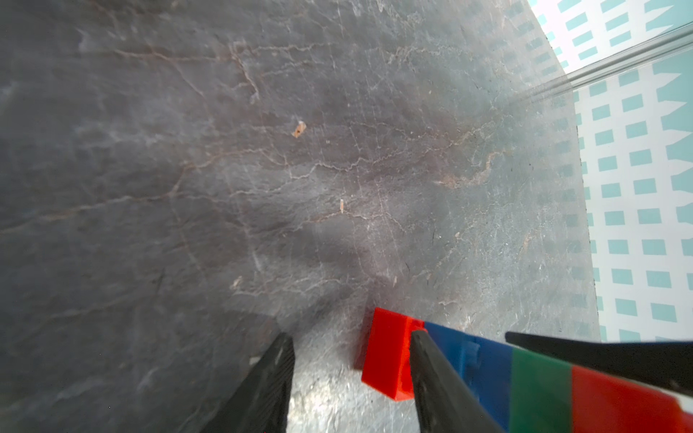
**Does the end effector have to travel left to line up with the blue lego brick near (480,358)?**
No.

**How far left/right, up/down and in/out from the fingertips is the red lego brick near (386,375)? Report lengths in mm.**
17 right, 24 down, 4 forward

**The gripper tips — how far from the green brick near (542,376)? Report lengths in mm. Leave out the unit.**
67

